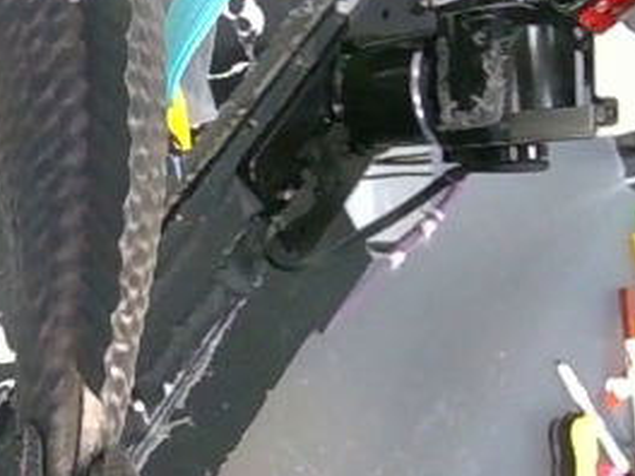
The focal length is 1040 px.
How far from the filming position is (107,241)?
0.416ft

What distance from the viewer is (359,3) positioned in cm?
63.6

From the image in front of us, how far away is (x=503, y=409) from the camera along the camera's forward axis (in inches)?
30.50

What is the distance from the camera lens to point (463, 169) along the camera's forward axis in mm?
581

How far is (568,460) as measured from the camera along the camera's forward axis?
0.829 metres

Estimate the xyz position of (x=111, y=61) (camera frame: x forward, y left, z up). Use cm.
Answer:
(12.9, 2.6, 2.2)

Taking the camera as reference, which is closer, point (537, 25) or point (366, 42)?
point (537, 25)

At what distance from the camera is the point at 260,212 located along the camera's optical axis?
0.577 metres

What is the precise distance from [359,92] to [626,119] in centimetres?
13.6

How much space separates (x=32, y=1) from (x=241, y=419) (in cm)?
45.7

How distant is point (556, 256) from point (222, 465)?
365 millimetres

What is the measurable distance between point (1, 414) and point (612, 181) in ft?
1.919

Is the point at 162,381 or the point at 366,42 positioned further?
the point at 366,42

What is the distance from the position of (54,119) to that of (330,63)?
487 millimetres

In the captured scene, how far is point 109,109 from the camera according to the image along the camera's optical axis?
0.128 metres

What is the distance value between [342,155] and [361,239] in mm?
59

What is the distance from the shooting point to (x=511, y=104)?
1.733ft

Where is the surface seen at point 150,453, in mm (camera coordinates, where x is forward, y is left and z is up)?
(516, 84, -109)

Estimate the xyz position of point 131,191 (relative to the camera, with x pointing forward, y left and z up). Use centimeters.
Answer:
(12.9, 2.3, 0.6)

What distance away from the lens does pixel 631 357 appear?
2.981 feet

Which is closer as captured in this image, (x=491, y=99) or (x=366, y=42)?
(x=491, y=99)
